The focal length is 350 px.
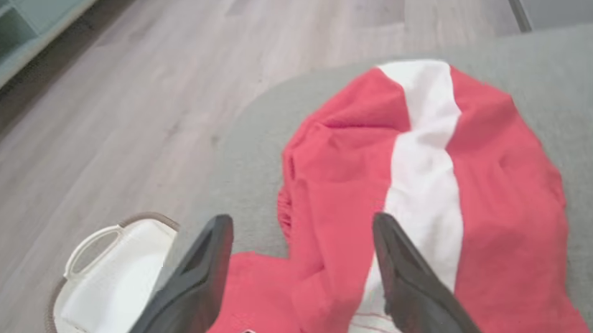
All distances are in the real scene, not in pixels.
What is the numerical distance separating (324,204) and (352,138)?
62 millimetres

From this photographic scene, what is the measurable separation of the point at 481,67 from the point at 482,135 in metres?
0.111

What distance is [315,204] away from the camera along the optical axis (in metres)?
0.176

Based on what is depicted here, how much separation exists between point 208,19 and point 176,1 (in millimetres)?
435

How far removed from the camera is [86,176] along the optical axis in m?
1.033

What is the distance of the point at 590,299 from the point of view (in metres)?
0.145

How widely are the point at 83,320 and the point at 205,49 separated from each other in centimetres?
106.5

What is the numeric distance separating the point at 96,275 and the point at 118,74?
43.38 inches

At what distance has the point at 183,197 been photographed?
33.31 inches

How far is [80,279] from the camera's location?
572mm

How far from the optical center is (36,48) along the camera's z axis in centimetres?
146.7

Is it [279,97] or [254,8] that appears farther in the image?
[254,8]

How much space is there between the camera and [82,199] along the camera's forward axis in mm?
961

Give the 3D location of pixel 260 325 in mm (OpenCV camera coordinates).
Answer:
(-18, 80, 170)

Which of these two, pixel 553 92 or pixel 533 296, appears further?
pixel 553 92

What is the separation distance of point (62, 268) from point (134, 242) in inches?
13.61

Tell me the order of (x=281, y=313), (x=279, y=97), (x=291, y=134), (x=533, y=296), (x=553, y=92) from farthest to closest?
(x=279, y=97), (x=291, y=134), (x=553, y=92), (x=281, y=313), (x=533, y=296)

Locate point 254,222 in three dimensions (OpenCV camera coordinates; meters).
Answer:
(-0.030, 0.041, 0.250)

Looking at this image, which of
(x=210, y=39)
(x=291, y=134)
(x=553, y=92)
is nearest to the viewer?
(x=553, y=92)

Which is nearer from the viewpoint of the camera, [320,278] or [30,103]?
[320,278]

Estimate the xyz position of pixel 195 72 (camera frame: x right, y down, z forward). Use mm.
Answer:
(-351, -325, 1259)

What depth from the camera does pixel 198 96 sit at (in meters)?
1.145

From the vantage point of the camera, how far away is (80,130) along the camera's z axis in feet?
4.046
